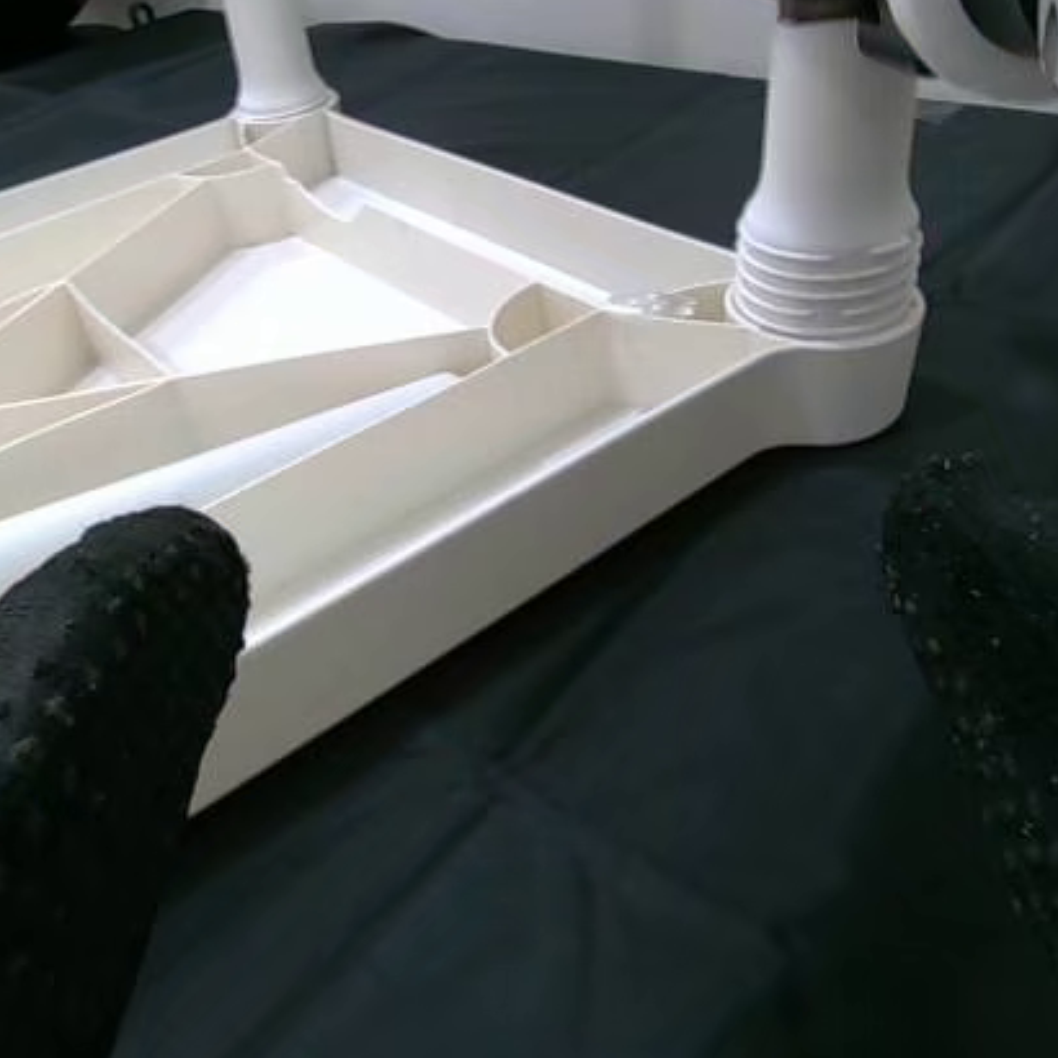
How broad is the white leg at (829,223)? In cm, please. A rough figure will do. 4 centimeters
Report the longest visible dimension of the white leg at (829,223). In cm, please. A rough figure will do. 8 centimeters
